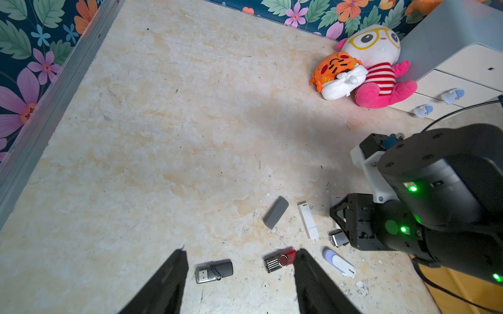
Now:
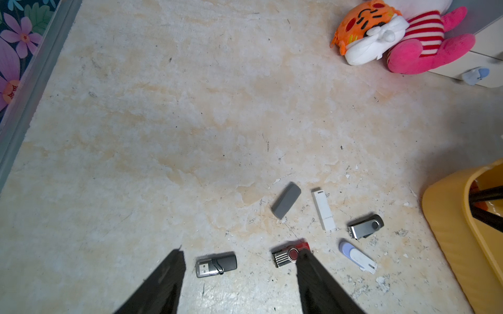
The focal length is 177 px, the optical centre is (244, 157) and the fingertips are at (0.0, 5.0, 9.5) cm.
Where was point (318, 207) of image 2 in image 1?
[303, 218]
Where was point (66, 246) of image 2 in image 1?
[74, 255]
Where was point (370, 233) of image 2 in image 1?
[349, 241]
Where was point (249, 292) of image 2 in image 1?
[243, 297]
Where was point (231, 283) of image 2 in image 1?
[228, 289]
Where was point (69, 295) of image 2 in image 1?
[73, 303]
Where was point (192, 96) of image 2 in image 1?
[195, 121]
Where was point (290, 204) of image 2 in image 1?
[279, 215]
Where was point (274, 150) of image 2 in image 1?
[265, 168]
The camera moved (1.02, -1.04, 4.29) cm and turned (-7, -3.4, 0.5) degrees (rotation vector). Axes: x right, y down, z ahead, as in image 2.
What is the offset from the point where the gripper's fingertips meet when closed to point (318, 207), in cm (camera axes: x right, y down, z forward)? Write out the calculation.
Same point in image 1: (303, 218)
Lens distortion: small, but non-square pixels can throw off triangulation
Depth by eye ≈ 26.8 cm
Right of the camera ≈ 11.2 cm
Down from the camera ≈ 7.1 cm
From the fingertips = (right, down, depth) − fingertips = (11.2, 7.1, 26.8) − (0.0, 5.0, 9.5) = (11.2, 2.1, 17.3) cm
Between the fingers? no
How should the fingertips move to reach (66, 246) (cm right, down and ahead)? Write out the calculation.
Same point in image 1: (74, 255)
Lens distortion: small
Without the rotation = (74, 255) rotated by (7, 3.4, -0.5) degrees = (102, 226)
Parallax in x = 102 − 66 = 36 px
Pixels from centre = 102 − 244 = -142 px
Depth = (focal length × move right − pixels from centre × move ahead) ÷ parallax = (177 × 1.02 − (-142) × 4.29) ÷ 36 = (180.54 − (-609.18)) ÷ 36 = 789.72 ÷ 36 = 21.9 cm
Right of the camera ≈ -22.2 cm
Down from the camera ≈ 10.5 cm
From the fingertips = (right, down, depth) − fingertips = (-22.2, 10.5, 21.9) − (0.0, 5.0, 9.5) = (-22.2, 5.5, 12.4) cm
Between the fingers? no
